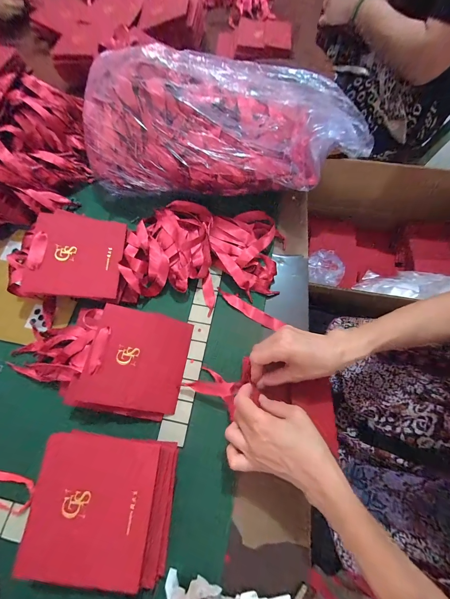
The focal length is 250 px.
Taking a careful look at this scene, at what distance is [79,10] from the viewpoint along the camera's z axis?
0.683 metres

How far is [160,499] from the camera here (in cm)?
31.7

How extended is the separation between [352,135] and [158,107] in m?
0.306

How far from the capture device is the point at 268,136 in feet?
1.258

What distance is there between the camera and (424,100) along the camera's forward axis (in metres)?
0.646

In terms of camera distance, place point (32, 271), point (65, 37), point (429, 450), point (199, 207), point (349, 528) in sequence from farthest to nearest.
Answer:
point (65, 37) → point (199, 207) → point (32, 271) → point (429, 450) → point (349, 528)

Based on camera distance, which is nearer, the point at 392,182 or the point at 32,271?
the point at 32,271

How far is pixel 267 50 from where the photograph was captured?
61.0cm

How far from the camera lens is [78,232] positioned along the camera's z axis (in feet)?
1.374

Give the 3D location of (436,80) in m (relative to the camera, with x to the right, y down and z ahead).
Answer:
(0.518, -0.538, 0.609)

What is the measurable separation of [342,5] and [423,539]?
106.0 centimetres

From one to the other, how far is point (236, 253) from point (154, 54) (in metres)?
0.319

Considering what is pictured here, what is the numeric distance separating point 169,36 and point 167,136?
1.930 feet

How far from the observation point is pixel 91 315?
0.383m

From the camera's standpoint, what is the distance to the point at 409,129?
0.680 metres

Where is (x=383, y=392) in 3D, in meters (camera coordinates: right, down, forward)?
(0.273, 0.160, 0.427)

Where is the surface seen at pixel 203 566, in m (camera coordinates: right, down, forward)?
(-0.027, 0.335, 0.311)

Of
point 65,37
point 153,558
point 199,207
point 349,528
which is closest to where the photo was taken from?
point 349,528

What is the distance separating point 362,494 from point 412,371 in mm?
210

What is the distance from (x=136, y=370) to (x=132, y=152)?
1.167ft

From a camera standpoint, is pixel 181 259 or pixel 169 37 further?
pixel 169 37

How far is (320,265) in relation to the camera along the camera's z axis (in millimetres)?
670

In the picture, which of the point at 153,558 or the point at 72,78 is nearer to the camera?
the point at 153,558
